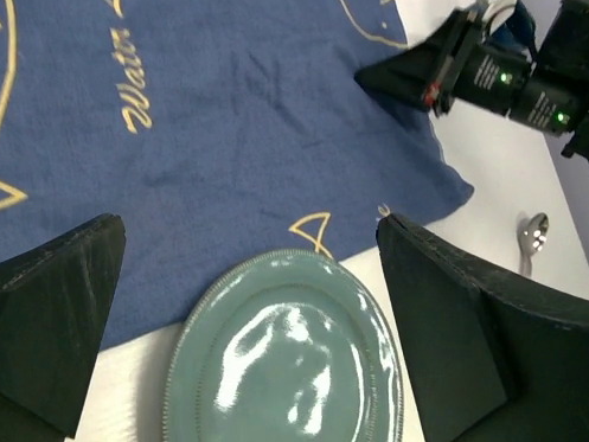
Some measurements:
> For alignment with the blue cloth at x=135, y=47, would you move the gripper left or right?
Looks like left.
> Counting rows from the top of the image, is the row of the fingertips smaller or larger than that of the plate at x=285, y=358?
The row number is smaller for the fingertips.
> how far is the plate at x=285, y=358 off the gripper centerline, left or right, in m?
That's 0.018 metres right.
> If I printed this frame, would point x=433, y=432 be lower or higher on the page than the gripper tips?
In the frame, point x=433, y=432 appears lower than the gripper tips.
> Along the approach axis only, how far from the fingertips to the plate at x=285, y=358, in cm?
2.8 centimetres ahead.
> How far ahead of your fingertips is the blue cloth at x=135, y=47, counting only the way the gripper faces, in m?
Roughly 0.206 metres ahead of the tips.
